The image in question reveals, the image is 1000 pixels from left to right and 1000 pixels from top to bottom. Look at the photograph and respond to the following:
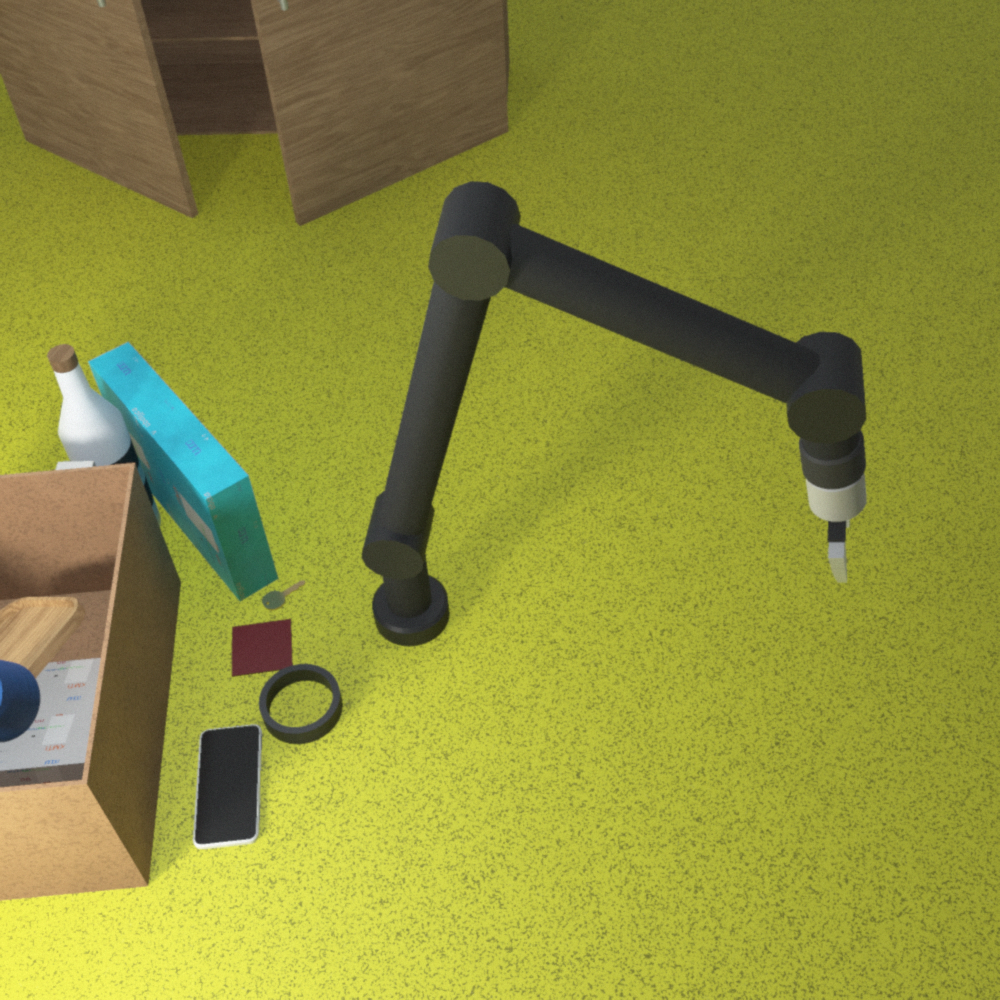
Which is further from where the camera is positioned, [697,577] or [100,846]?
[697,577]

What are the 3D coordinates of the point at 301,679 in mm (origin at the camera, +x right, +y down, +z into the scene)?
(-231, 209, 1462)

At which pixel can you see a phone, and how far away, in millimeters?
(228, 787), 1369 millimeters

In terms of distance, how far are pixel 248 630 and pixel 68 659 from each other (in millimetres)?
215

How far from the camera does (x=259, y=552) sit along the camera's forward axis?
1.512m

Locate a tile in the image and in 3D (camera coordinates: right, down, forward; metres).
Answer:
(261, 647), at (-0.284, 0.176, 1.496)

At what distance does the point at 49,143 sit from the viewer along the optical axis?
86.38 inches

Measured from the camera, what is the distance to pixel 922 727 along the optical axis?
1.389m

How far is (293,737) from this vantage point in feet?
4.588

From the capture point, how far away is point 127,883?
51.09 inches

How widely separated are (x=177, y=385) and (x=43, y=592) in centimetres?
38.9

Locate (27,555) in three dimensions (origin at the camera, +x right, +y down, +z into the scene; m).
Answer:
(-0.565, 0.066, 1.500)

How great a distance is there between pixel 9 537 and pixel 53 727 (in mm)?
265

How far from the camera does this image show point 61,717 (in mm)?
1342

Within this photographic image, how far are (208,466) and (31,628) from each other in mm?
266

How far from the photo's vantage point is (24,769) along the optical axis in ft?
4.195

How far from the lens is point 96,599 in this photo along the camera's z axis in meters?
1.554

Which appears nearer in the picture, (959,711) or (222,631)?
(959,711)

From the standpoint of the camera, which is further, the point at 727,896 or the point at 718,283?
the point at 718,283
